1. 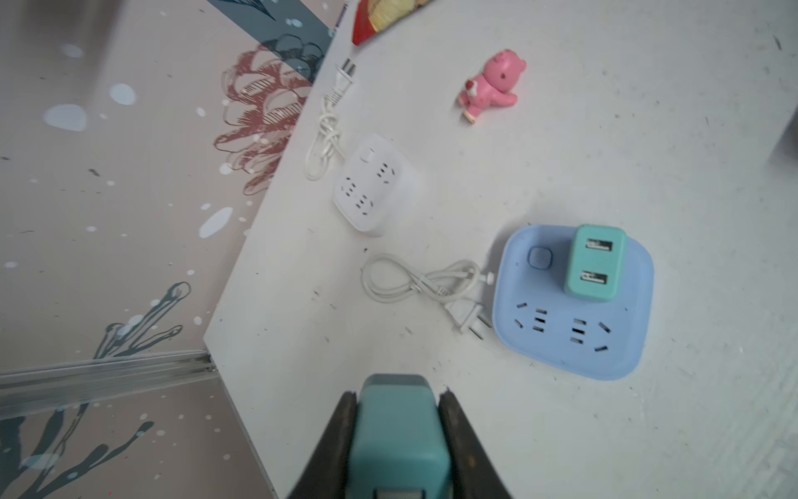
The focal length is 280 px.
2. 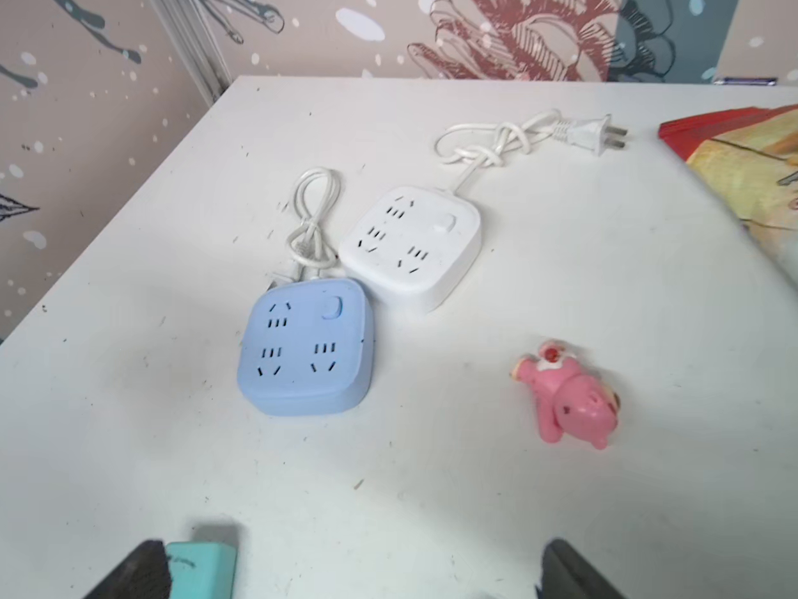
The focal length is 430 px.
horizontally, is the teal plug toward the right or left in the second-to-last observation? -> right
